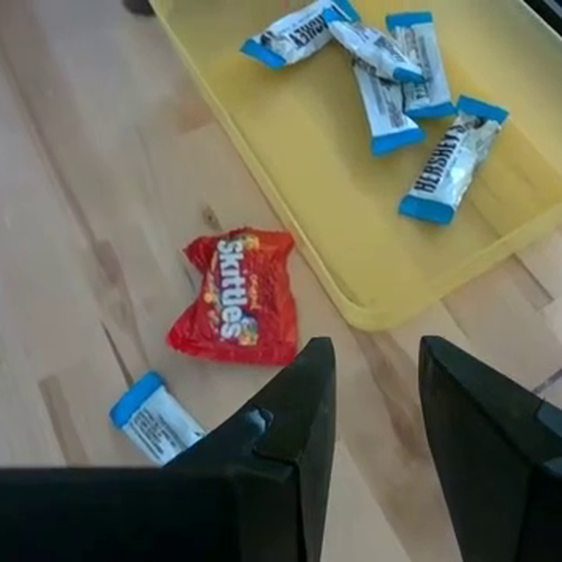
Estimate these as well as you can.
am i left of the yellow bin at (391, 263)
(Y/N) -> Y.
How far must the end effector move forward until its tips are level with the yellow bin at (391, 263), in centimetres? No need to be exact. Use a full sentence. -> Projected onto the approach axis, the distance from the fingertips to the yellow bin at (391, 263) comes to 19 cm.
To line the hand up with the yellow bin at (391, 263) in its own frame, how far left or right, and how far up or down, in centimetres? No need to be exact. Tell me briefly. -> Shift 2 cm right and 4 cm down.
